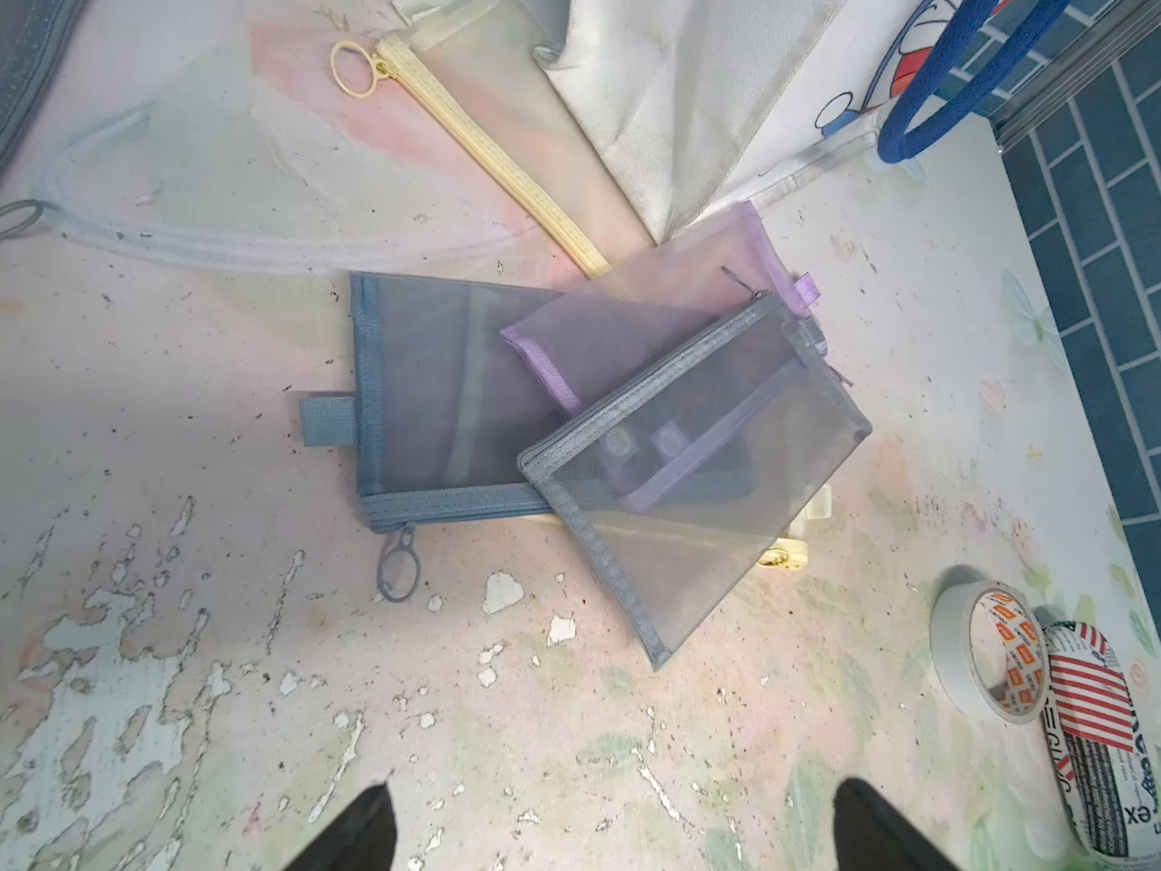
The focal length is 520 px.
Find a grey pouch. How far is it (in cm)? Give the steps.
Position in the image: (674, 479)
Edges: (647, 370), (768, 547)
Size in the image = sqrt((768 - 647)^2 + (547 - 370)^2) = 214 px
Real size ≈ 12.0 cm
Depth = focal length * real size / size in the image = 520 * 12.0 / 214 = 29.2 cm
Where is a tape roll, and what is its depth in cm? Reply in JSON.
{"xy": [962, 633], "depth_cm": 35.5}
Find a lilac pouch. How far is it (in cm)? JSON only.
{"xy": [613, 325], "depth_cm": 30.7}
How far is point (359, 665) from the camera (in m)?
0.227
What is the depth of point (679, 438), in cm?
28.1
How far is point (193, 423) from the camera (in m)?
0.223
